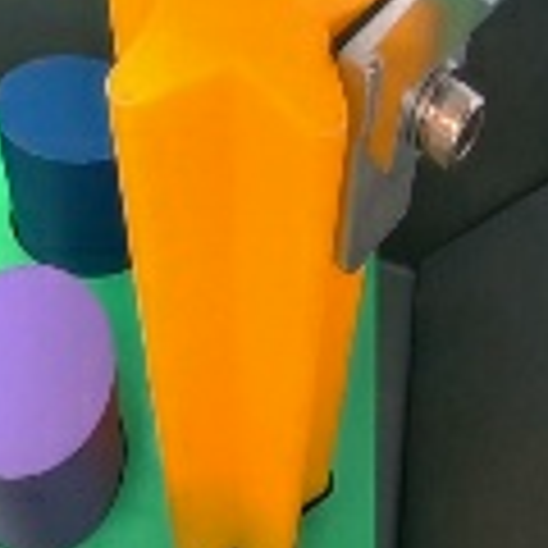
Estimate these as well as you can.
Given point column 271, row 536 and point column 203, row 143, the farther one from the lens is point column 271, row 536.
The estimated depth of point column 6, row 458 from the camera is 0.180 m.
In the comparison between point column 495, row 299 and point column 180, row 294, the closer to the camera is point column 180, row 294.
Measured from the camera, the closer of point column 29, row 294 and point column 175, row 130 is point column 175, row 130.
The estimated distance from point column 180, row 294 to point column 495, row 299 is 0.199 m.
